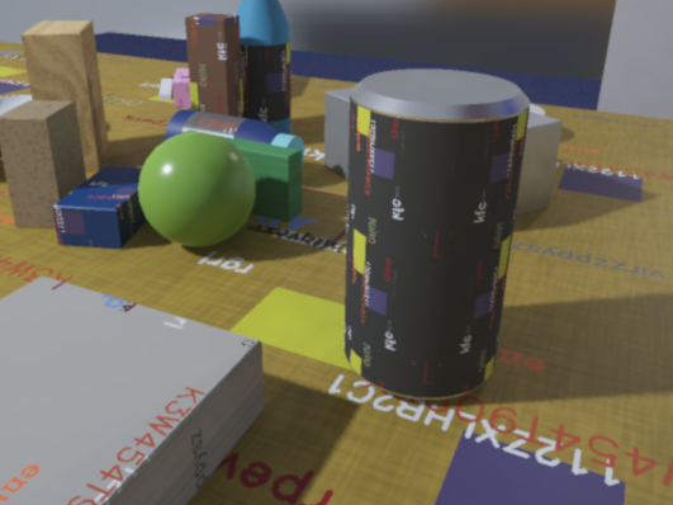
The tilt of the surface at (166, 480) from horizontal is 90°.
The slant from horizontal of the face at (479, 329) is 90°.
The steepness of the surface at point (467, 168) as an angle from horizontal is 90°.
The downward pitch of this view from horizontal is 28°.
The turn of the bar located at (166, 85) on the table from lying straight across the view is 78°.
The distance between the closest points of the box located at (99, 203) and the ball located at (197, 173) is 1 centimetre.
